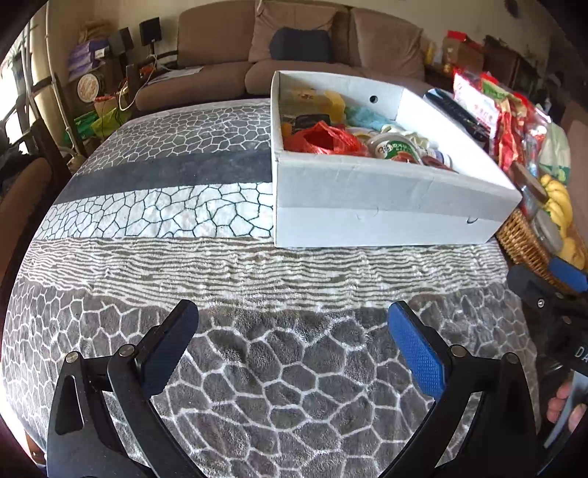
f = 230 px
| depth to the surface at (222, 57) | 108.6 cm |
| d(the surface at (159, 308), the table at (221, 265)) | 7.8 cm |
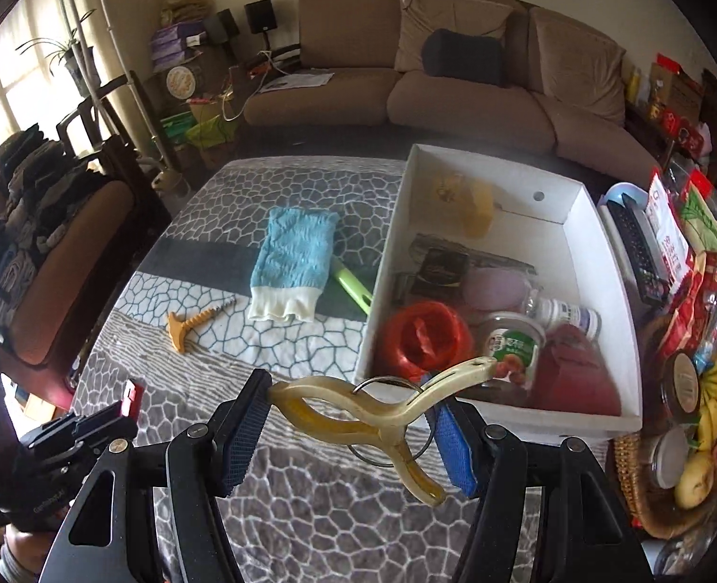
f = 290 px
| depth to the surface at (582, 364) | 25.3 cm |
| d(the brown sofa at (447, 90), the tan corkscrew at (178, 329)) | 112.0 cm |
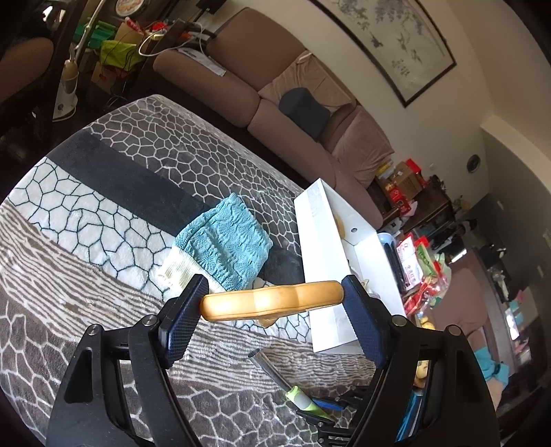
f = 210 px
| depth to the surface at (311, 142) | 124.5 cm |
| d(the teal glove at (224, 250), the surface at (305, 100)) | 127.2 cm |
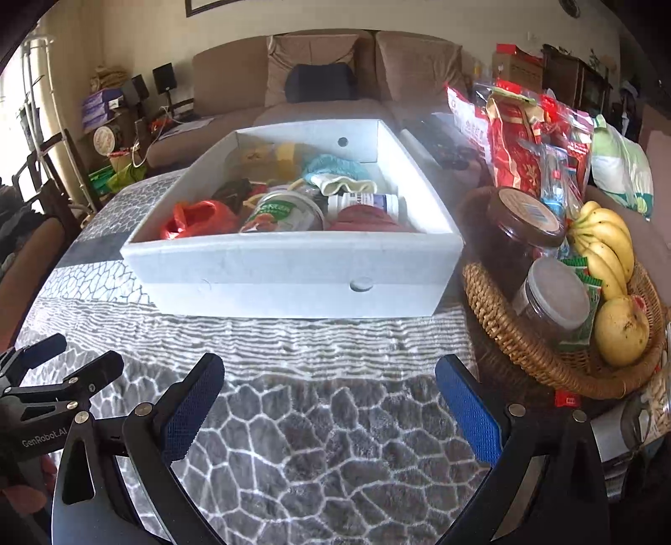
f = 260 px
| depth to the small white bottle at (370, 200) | 31.8 cm |
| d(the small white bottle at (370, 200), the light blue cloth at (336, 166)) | 17.0 cm |
